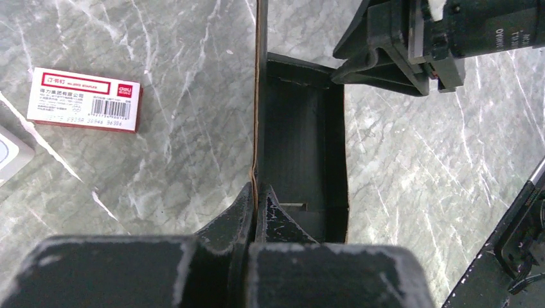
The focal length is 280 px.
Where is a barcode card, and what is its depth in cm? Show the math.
Pixel: (76, 99)
Edge pixels: (81, 126), (88, 76)
Size in pixels = sqrt((88 - 81)^2 + (126 - 76)^2) = 50 px
True size: about 3.8 cm
Distance = focal length * true size / size in pixels = 280 * 3.8 / 50 = 21.3 cm
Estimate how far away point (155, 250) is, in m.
0.033
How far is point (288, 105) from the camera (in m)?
0.258
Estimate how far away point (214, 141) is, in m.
0.242
